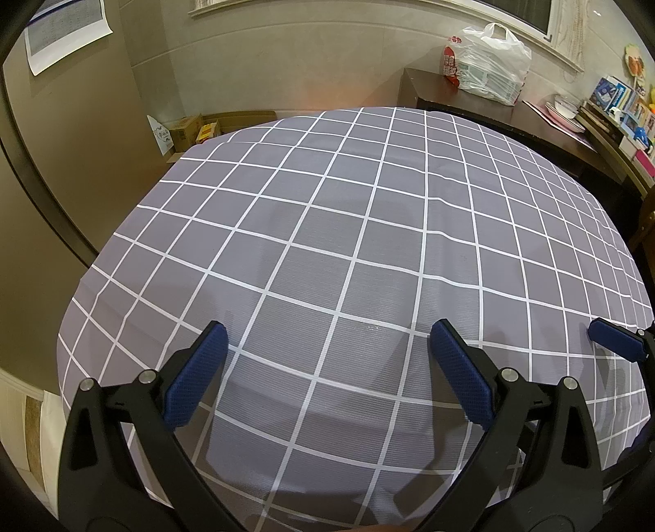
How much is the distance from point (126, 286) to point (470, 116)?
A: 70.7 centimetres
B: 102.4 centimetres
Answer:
A
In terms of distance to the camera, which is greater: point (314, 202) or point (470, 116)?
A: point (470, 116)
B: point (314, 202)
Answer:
A
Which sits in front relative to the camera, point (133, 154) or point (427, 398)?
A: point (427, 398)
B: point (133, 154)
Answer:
A
